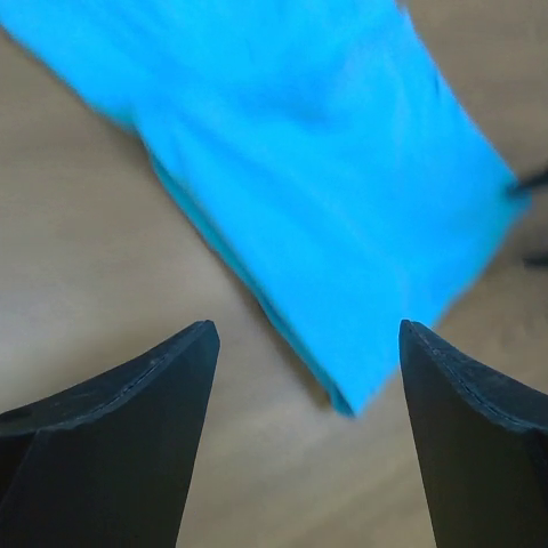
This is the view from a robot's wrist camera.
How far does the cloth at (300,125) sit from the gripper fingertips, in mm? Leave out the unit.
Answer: 172
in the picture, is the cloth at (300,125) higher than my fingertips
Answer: yes
